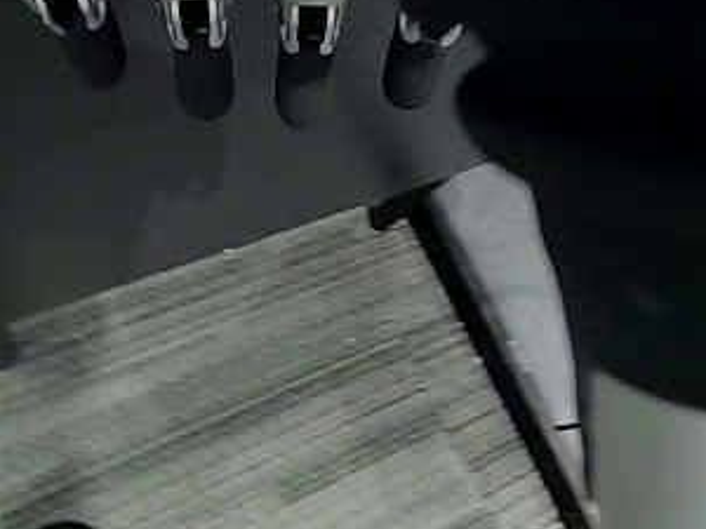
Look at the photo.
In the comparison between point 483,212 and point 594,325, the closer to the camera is point 594,325.
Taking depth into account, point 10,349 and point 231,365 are 18.8 centimetres apart.
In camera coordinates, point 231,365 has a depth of 65.9 centimetres.
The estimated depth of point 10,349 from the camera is 59.0 centimetres.
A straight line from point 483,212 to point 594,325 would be 60.7 centimetres long.
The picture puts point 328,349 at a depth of 69.6 centimetres.
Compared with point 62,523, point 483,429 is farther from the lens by 15.1 centimetres.
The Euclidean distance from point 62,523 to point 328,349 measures 26.8 centimetres.
